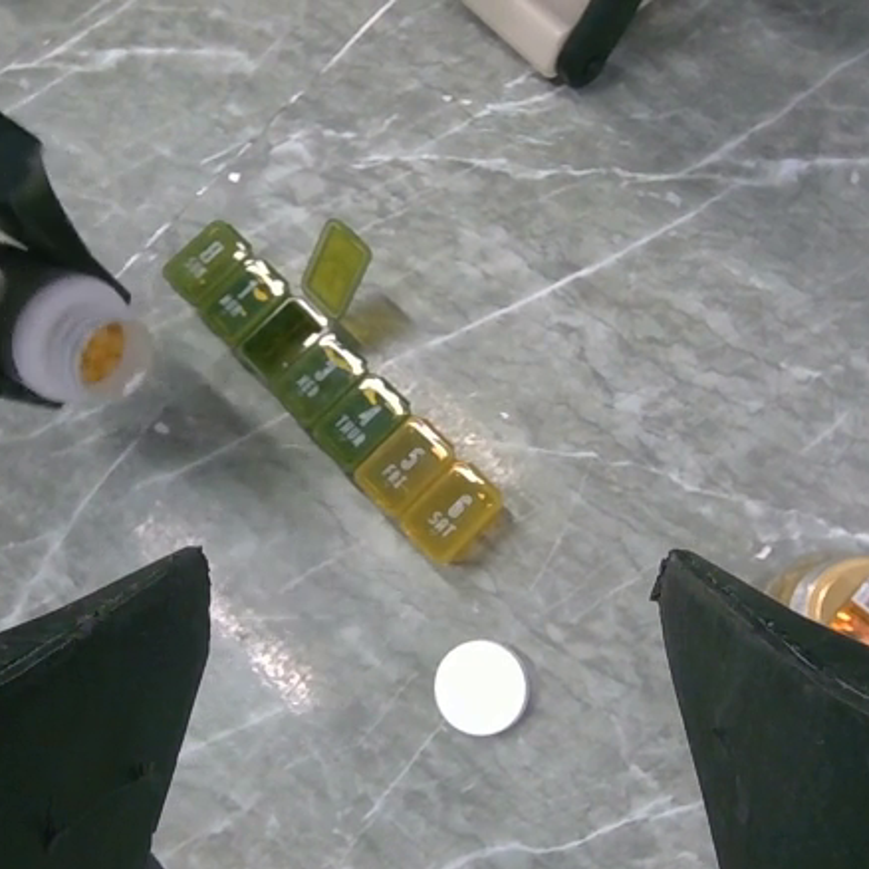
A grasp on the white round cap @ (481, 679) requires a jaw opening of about 0.039 m.
